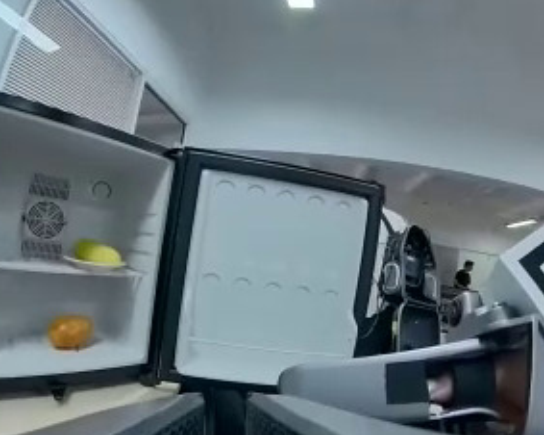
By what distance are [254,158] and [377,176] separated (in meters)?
2.759

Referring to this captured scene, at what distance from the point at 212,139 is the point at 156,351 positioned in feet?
8.770

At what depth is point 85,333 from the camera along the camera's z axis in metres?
0.459

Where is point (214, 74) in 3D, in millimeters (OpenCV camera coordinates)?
(-588, -1582, 3001)

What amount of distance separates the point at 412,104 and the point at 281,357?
2.860 m

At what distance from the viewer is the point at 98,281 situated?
23.71 inches

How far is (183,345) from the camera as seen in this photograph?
477mm

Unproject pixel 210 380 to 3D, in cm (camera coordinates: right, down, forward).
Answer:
(-10.2, 28.7, 45.6)

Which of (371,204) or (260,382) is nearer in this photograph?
(260,382)

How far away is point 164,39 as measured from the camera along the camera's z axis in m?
2.304

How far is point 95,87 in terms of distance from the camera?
166.7cm

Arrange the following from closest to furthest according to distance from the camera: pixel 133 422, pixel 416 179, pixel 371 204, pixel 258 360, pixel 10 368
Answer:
pixel 133 422
pixel 10 368
pixel 258 360
pixel 371 204
pixel 416 179

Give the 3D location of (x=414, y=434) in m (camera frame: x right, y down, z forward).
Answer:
(0.043, 0.060, 0.068)

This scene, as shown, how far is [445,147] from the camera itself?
261.6 cm

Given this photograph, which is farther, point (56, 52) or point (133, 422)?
point (56, 52)

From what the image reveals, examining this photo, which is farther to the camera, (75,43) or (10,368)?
(75,43)

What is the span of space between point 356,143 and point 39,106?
269.1 cm

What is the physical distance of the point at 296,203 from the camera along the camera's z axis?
565mm

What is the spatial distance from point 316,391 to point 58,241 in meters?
0.638

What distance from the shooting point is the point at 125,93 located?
1967mm

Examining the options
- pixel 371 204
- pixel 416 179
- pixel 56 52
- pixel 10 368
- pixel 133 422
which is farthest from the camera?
pixel 416 179

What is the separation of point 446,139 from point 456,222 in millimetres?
1359

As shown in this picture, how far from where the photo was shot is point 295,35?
289.2 centimetres
